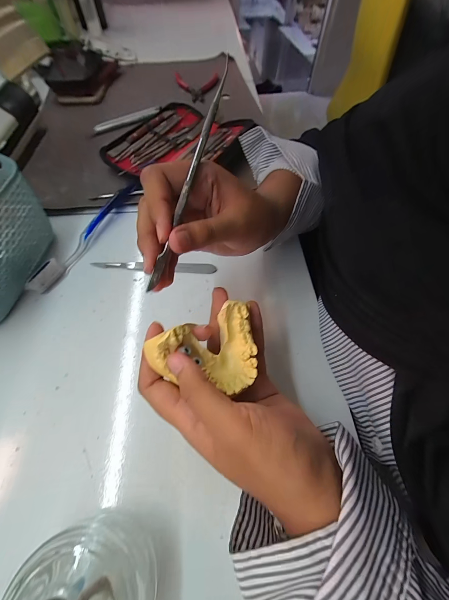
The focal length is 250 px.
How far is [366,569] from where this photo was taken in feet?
0.377

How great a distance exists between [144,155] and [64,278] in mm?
219

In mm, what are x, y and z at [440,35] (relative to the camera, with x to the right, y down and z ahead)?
(784, -957, 925)

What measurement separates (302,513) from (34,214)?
336mm

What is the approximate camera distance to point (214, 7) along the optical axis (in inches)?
36.71

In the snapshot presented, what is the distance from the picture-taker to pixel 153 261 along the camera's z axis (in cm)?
15.3

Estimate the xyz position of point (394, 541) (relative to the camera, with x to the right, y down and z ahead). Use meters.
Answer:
(0.082, 0.117, 0.124)

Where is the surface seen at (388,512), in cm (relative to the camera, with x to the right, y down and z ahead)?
(8.6, 11.2, 13.4)

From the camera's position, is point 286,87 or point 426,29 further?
point 286,87

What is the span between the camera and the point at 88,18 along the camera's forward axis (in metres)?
0.655

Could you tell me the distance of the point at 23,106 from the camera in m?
0.374

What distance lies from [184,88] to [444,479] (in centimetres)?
66.9

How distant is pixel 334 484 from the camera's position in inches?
5.03

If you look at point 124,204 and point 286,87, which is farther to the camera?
point 286,87

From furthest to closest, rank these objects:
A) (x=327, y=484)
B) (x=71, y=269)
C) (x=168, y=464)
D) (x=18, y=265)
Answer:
(x=71, y=269)
(x=18, y=265)
(x=168, y=464)
(x=327, y=484)

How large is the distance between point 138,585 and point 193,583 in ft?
0.109

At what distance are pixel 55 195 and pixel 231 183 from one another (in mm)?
289

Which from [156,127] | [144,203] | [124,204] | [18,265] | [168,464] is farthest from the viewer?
[156,127]

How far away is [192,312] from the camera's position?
0.262 metres

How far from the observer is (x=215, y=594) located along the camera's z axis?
15.6 cm

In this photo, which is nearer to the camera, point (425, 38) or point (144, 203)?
point (144, 203)

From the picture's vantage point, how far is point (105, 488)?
0.184 meters

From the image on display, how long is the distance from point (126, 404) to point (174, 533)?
9.5 cm
